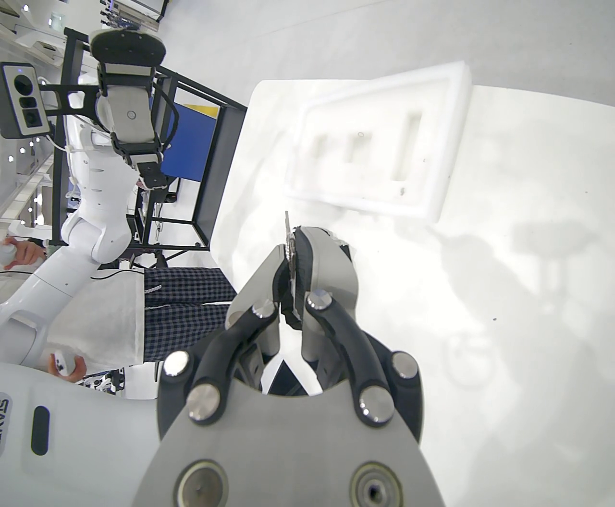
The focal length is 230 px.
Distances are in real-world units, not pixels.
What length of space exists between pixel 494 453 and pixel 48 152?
3868mm

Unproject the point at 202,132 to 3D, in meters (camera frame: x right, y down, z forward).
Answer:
(-0.855, -1.014, 1.995)

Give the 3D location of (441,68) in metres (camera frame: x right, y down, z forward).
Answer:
(0.198, -0.248, 0.295)

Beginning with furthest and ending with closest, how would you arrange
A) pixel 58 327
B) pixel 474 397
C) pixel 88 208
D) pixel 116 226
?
pixel 58 327 > pixel 116 226 > pixel 88 208 > pixel 474 397

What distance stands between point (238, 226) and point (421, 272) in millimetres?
550

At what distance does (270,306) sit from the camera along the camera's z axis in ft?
0.287

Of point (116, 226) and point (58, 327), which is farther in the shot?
point (58, 327)

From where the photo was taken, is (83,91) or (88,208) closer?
(83,91)

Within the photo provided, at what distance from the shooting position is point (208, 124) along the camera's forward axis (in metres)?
2.003

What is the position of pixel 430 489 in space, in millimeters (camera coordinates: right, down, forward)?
(28, 51, 44)

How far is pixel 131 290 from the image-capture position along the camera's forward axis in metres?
0.761

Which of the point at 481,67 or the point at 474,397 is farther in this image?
the point at 481,67

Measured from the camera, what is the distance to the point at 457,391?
0.955 ft

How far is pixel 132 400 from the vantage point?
0.429 m

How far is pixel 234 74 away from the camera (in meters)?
1.867

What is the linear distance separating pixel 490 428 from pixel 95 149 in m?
0.686

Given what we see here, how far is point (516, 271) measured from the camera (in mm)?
257

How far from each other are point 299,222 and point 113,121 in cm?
36.5

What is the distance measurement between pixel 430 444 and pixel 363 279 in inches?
10.10

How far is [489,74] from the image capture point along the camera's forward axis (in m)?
0.720

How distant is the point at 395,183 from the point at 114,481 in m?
0.607

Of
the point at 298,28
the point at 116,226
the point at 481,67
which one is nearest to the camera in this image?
the point at 116,226

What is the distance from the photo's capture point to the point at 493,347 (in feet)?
0.878
